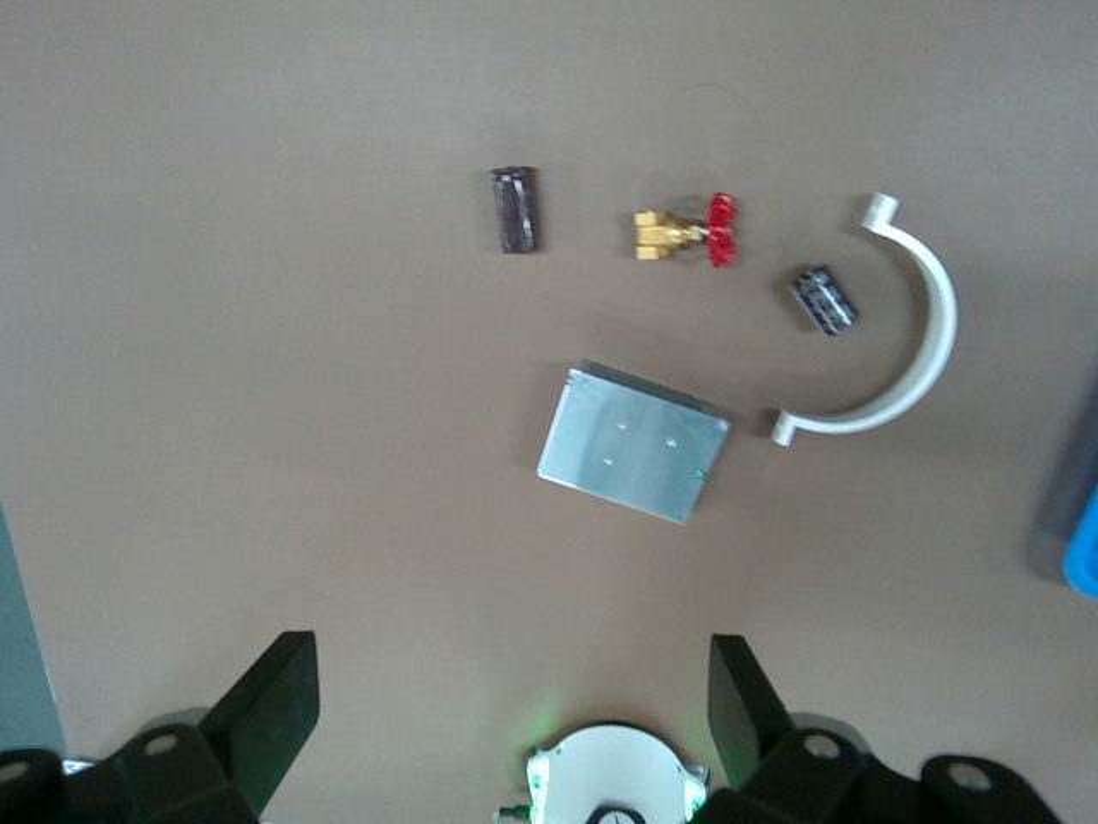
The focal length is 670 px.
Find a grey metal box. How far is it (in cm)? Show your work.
Pixel: (630, 442)
Edge pixels: (554, 415), (710, 467)
Apparent size = √((710 - 554)² + (467 - 415)²) = 164 px
Physical size ≈ 13.2 cm
Distance from the camera = focal length · physical size / apparent size = 670 · 13.2 / 164 = 53.9 cm
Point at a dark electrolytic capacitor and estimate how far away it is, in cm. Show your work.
Pixel: (817, 292)
Edge pixels: (804, 272), (844, 330)
Apparent size = √((844 - 804)² + (330 - 272)²) = 70 px
Physical size ≈ 5.2 cm
Distance from the camera = focal length · physical size / apparent size = 670 · 5.2 / 70 = 49.8 cm
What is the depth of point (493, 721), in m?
0.703
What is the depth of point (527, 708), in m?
0.691
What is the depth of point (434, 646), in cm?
67.7
